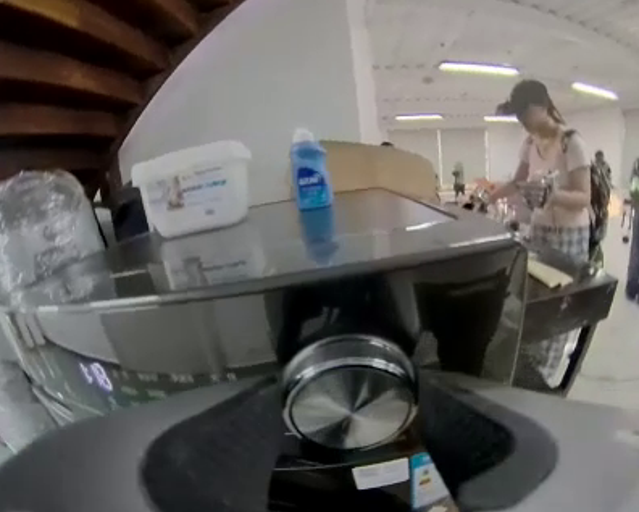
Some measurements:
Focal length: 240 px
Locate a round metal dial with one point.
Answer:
(350, 391)
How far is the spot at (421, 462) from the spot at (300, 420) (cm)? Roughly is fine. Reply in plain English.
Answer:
Best guess: 11 cm.
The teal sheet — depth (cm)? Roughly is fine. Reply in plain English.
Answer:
This image doesn't seem to have a teal sheet in it.
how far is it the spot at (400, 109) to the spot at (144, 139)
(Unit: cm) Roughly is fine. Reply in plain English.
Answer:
Just about 381 cm.
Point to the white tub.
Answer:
(192, 188)
